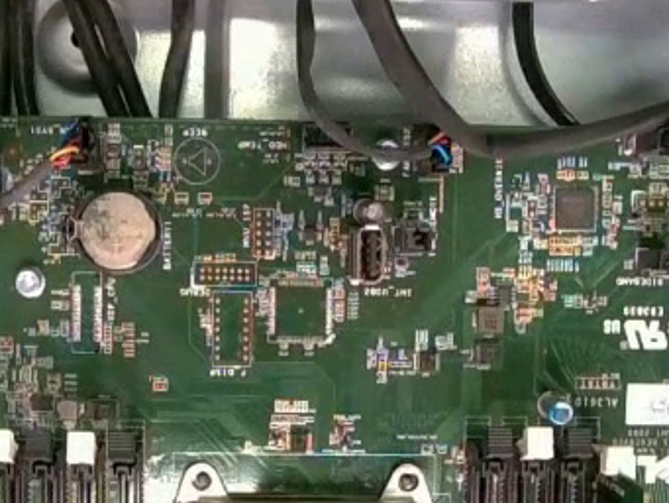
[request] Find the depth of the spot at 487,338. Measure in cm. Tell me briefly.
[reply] 21.3 centimeters from the camera.
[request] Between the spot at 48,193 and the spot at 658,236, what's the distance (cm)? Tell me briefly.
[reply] approx 16.4 centimeters
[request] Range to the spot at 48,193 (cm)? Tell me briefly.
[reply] It's 20.0 centimeters away.
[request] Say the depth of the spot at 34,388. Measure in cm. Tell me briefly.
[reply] 19.8 centimeters, roughly.
